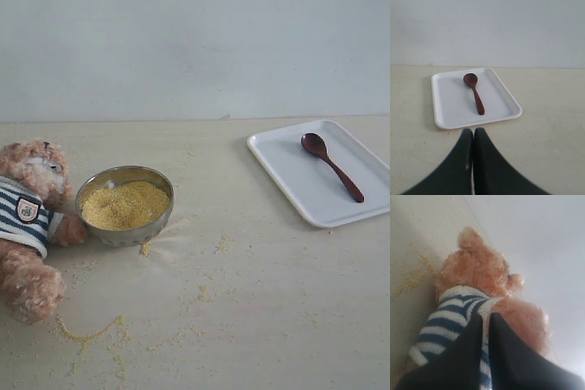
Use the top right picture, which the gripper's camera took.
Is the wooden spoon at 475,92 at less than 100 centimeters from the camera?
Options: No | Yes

Yes

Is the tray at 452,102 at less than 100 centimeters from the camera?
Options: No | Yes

Yes

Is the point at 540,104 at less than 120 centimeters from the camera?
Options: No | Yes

Yes

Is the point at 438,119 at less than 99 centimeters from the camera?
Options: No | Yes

Yes

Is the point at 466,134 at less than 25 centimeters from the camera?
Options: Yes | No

Yes

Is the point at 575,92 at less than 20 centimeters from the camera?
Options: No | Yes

No

